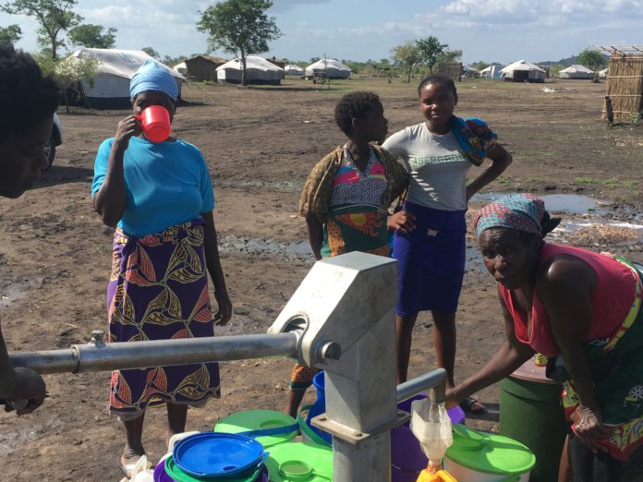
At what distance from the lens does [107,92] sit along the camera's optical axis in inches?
1040

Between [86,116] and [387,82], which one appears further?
[387,82]

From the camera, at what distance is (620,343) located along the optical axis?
2.51 metres

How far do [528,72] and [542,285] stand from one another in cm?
6303

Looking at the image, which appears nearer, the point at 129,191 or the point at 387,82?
the point at 129,191

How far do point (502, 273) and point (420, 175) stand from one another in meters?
1.66

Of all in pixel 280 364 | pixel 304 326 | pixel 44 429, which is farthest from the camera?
pixel 280 364

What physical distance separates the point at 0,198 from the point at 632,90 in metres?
17.7

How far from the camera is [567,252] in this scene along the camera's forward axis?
93.6 inches

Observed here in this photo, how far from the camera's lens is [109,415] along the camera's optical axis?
3897 mm

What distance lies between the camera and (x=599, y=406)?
2.53 metres

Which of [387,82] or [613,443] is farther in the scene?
[387,82]

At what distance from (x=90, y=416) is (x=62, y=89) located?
8.69ft

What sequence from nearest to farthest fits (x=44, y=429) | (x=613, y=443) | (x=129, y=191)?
(x=613, y=443) < (x=129, y=191) < (x=44, y=429)

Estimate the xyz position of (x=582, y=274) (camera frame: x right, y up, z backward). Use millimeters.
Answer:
(821, -106, -2306)

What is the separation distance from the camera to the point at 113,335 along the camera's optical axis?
3.06 meters

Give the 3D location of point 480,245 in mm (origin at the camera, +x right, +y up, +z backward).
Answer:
(521, -14, -2385)

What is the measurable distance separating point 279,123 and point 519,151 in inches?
301

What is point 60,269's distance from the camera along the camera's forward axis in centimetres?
659

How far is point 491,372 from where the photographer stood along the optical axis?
279cm

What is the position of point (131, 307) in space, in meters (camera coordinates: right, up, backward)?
(-0.81, -0.28, -3.02)

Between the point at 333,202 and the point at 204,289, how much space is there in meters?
0.88

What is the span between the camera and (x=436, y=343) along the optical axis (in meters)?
4.04
